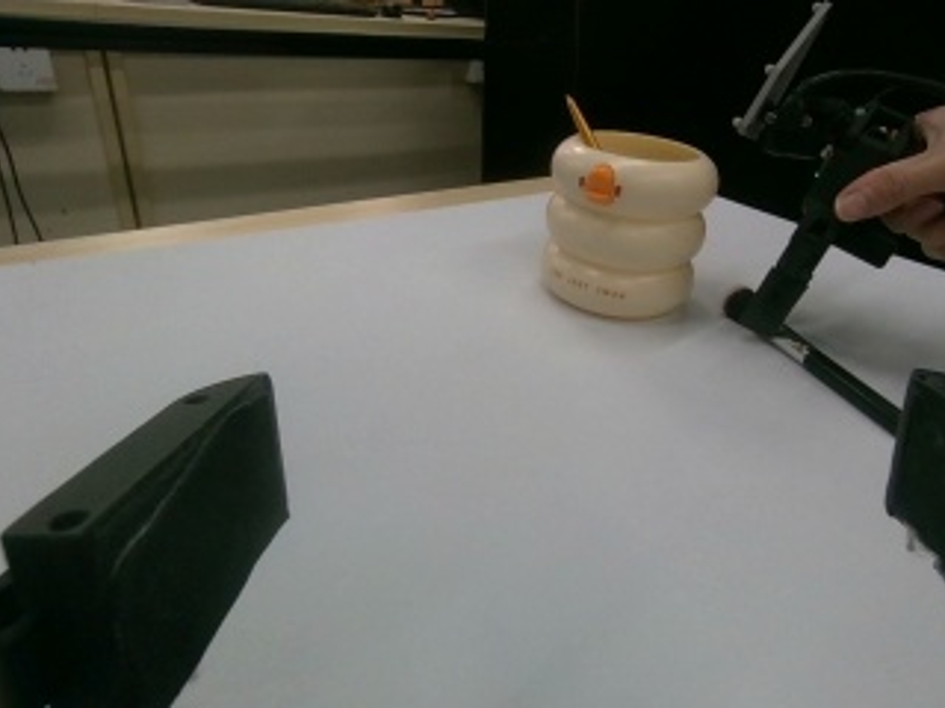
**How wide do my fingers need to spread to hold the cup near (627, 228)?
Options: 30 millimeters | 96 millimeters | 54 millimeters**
96 millimeters

